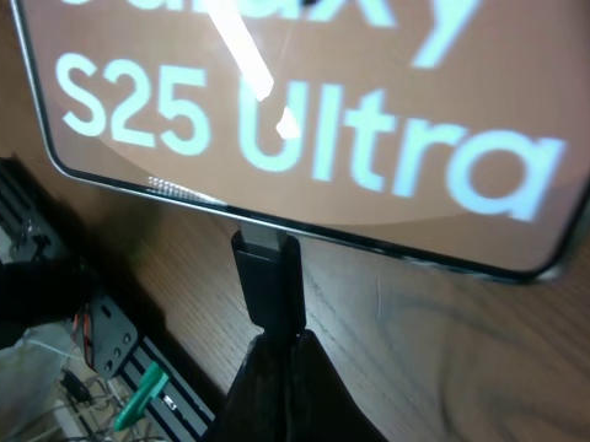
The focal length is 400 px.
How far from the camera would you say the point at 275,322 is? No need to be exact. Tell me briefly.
About 3 inches.
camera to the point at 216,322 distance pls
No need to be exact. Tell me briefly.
That's 14 inches.
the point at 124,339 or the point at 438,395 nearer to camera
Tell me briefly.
Looks like the point at 438,395.
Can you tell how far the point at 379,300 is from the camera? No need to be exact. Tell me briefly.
Around 12 inches.
